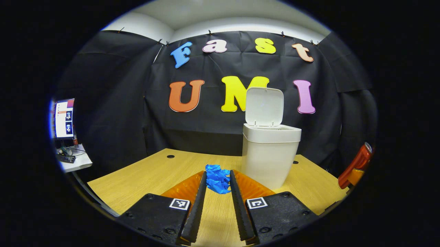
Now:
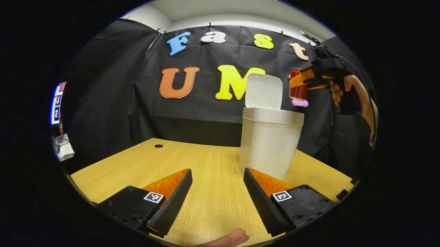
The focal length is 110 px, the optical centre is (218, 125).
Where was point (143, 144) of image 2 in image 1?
[156, 154]
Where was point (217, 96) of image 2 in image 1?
[223, 109]
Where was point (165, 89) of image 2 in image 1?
[174, 103]
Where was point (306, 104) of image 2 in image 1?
[312, 110]
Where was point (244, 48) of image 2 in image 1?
[246, 56]
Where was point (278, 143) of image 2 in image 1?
[273, 160]
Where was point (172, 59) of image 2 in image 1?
[178, 72]
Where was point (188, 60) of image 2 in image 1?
[193, 72]
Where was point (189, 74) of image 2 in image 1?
[195, 87]
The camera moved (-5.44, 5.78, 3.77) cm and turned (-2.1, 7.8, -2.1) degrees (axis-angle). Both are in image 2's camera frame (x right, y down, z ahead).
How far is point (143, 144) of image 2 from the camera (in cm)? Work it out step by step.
In image 1: (156, 154)
Lens distortion: too large to triangulate
Estimated depth: about 53.2 cm
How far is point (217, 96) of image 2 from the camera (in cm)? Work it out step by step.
In image 1: (223, 109)
Lens distortion: too large to triangulate
Estimated depth: about 69.4 cm
